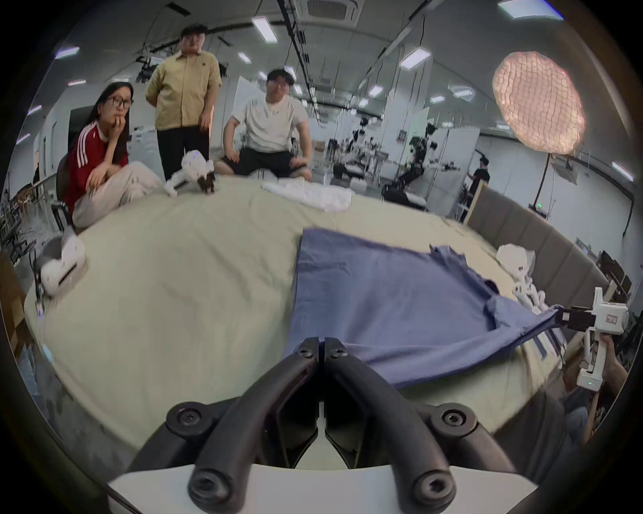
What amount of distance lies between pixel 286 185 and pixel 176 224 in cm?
57.8

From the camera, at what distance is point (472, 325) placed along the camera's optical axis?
0.303 meters

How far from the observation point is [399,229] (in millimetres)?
715

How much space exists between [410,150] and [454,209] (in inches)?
47.76

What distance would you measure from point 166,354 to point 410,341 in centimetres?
35.9

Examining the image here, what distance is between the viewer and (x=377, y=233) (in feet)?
2.068

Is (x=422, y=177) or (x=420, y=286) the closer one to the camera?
(x=420, y=286)

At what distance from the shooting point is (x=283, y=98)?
110.3cm

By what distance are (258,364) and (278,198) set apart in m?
0.652

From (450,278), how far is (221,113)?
7.524 meters

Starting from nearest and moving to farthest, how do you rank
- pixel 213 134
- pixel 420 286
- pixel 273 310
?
pixel 273 310 < pixel 420 286 < pixel 213 134

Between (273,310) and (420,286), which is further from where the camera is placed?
(420,286)

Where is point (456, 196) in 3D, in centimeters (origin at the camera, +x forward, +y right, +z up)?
(239.6, 211.0, 95.5)

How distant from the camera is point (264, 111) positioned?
3.661 ft

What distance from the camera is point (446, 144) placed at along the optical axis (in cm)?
260.5

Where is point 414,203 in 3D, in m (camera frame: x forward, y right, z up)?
(2.534, 1.365, 0.804)

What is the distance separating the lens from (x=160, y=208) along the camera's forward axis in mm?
512

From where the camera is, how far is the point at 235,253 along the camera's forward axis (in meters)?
0.388

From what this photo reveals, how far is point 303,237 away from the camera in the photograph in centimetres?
48.2

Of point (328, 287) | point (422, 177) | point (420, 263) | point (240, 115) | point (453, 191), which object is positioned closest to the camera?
point (328, 287)

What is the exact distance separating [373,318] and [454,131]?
152.40 inches

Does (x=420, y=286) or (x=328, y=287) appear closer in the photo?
(x=328, y=287)

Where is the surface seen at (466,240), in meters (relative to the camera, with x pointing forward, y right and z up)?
(0.845, 0.788, 0.091)
